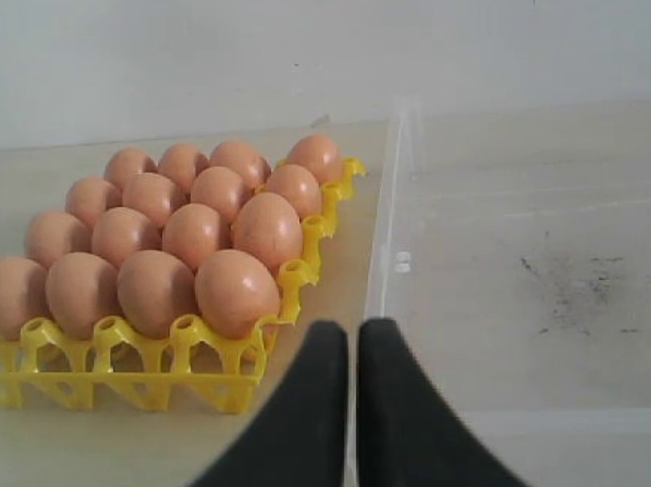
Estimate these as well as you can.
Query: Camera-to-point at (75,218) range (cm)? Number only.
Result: 51.4
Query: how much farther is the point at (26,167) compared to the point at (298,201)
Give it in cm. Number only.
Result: 31.5
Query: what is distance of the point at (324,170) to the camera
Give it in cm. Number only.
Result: 51.4
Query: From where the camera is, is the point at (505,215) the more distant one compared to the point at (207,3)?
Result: No.
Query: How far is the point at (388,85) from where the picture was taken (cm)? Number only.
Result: 68.0
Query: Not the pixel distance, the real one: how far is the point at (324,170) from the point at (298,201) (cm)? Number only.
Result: 5.0
